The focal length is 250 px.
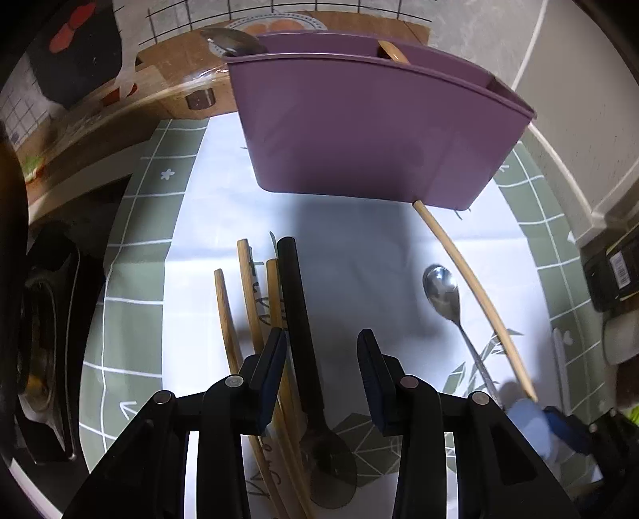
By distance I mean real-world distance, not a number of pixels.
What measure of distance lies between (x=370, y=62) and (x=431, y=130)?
2.15 inches

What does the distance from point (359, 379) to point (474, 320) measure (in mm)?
89

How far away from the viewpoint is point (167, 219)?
163 millimetres

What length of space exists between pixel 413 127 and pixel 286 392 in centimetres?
16.5

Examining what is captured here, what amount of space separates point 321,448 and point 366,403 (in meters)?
0.037

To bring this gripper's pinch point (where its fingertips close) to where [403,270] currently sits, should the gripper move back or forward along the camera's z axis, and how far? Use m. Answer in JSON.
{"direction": "forward", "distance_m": 0.025}

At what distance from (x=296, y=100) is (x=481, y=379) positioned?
202 millimetres

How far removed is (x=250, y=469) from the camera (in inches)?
4.05

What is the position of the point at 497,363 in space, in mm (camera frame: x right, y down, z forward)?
(123, 65, 129)

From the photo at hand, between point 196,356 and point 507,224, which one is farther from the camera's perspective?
point 507,224

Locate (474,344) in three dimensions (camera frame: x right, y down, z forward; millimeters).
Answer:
(102, 50, 135)

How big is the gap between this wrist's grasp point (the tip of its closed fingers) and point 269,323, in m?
0.031

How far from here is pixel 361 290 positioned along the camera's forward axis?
0.149 m

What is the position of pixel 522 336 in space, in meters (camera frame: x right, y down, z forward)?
(0.156, 0.052, 0.136)

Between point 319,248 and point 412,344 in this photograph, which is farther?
point 319,248

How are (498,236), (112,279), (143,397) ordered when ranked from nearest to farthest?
(143,397) < (112,279) < (498,236)

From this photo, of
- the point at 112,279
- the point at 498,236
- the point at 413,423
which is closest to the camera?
the point at 413,423

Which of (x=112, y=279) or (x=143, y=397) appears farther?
(x=112, y=279)

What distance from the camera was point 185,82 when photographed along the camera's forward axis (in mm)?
177

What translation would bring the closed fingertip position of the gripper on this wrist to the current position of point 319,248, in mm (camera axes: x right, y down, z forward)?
(-1, -49, 29)

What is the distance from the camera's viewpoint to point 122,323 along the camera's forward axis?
0.397 ft

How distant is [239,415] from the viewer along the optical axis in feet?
0.229

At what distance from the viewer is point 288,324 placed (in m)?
0.139

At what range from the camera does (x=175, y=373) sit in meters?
0.122

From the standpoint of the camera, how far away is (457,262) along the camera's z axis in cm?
15.4

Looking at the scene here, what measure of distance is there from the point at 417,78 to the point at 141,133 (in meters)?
0.305

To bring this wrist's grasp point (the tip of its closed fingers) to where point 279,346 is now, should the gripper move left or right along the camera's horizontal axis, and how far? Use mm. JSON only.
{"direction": "left", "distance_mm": 19}
